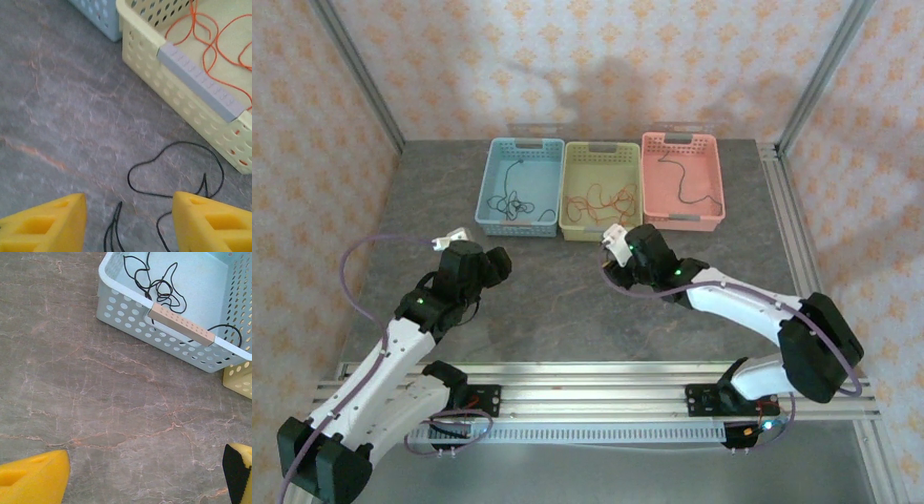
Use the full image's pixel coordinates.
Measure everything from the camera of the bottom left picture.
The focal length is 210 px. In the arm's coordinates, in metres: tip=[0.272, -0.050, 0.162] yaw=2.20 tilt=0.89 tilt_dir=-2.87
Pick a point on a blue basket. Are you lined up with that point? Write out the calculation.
Blue basket: pixel (135, 309)
Where the gripper would land if lowered straight down: (91, 456)
Gap right in the image: about 0.026 m
Gap up in the image: about 0.156 m
Image right, in the arm's axes = (cos(yaw), sin(yaw)) = (cos(2.20), sin(2.20)) = (-0.589, 0.808)
Image up, in the arm's axes = (-sin(yaw), cos(yaw)) = (-0.808, -0.589)
Move = gap right * image right + gap up * image up = 0.026 * (-0.589, 0.808) + 0.156 * (-0.808, -0.589) = (-0.141, -0.071) m
New position = tip + move = (0.272, -0.050) + (-0.141, -0.071) = (0.131, -0.121) m
Length of the move = sqrt((-0.141)^2 + (-0.071)^2) = 0.158 m
Lined up (within 0.02 m)? 0.158 >= 0.02, so no
